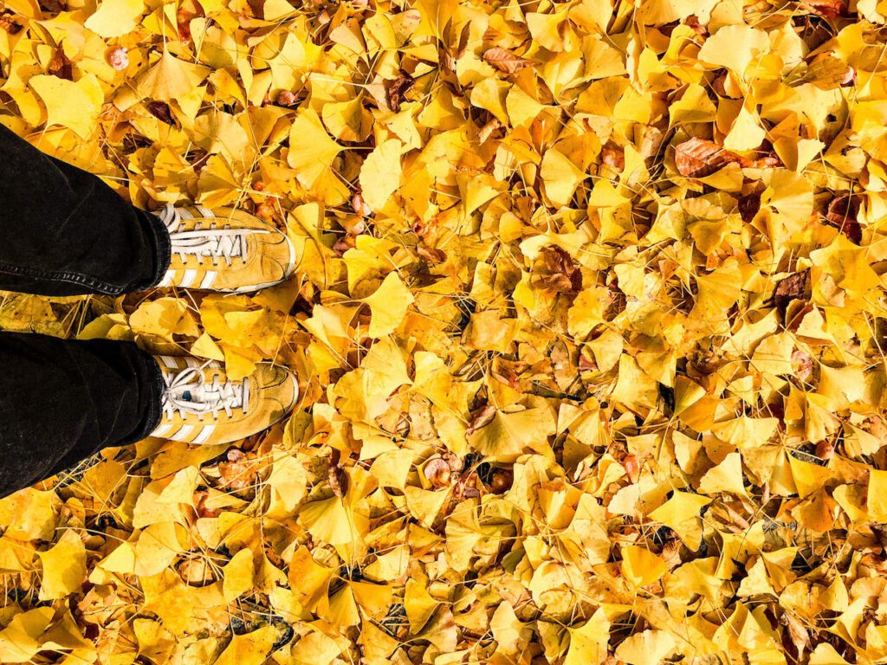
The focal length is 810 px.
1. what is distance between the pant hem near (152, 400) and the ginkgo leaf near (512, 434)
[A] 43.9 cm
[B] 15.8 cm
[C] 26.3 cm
A
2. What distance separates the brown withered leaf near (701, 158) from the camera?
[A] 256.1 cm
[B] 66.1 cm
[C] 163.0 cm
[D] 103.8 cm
D
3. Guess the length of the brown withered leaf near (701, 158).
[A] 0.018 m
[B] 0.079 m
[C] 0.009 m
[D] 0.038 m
B
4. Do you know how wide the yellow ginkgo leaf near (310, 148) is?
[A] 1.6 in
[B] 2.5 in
B
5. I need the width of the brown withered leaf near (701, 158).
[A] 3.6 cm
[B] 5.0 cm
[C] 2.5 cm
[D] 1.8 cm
B
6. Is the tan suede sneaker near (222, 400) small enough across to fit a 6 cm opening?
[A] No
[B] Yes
A
